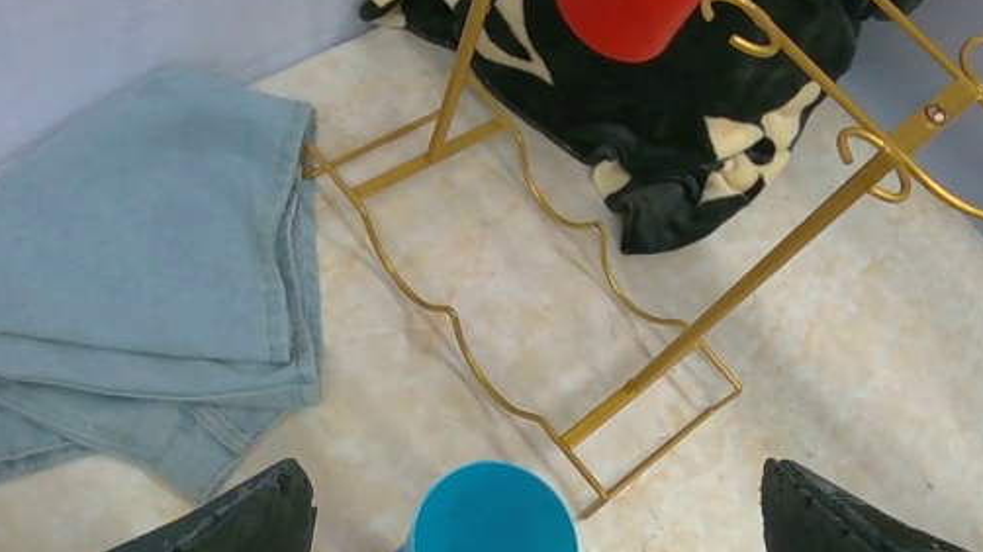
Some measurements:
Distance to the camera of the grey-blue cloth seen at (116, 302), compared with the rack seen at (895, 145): farther.
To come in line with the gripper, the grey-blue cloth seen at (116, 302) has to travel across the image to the right.
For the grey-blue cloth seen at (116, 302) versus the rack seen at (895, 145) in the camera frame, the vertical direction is down.
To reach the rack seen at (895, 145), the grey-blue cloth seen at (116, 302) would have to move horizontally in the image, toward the right.
